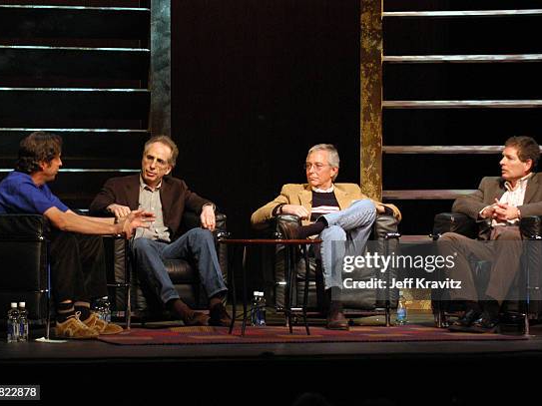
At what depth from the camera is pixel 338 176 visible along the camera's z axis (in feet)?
56.2

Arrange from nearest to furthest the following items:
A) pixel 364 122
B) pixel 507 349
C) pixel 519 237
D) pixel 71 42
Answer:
pixel 507 349 → pixel 519 237 → pixel 364 122 → pixel 71 42

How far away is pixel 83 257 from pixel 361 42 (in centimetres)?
383

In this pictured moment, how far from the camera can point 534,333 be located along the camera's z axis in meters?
10.8

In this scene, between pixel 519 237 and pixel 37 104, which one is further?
pixel 37 104

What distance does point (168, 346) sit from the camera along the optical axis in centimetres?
907

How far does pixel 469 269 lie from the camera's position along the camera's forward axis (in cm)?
1110

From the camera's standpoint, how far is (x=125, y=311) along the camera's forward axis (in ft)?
37.7

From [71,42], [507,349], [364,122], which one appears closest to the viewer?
[507,349]

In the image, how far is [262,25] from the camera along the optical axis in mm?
17156

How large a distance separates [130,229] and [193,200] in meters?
1.08

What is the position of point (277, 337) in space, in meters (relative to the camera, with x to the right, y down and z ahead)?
(0.03, 0.66, 10.01)

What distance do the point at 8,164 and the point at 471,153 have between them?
4.01 metres

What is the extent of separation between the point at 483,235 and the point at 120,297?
2.09m

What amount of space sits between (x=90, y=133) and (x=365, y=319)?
246 cm

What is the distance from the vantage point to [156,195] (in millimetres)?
12233

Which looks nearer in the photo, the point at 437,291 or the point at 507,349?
the point at 507,349

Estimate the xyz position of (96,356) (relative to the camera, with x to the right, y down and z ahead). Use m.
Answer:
(-0.70, 0.62, 8.21)

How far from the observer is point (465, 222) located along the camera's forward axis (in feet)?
38.6

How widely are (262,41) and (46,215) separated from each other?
7.05 meters

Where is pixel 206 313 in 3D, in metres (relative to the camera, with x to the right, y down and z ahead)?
(-0.40, 0.68, 12.49)

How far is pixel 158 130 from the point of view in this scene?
1392 cm
